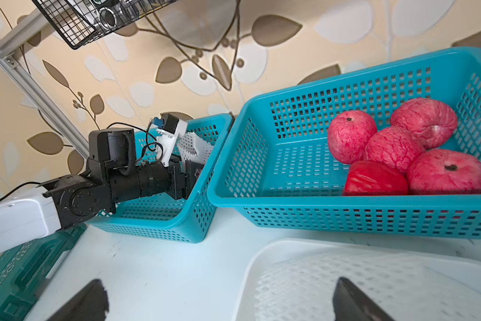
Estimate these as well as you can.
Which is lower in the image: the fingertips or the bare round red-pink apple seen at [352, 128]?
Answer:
The fingertips are lower in the image.
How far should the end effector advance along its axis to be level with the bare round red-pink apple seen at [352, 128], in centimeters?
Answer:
27.7 centimeters along the approach axis.
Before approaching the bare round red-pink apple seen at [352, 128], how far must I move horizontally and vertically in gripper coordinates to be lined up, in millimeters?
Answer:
It's 204 millimeters to the right and 35 millimeters down.
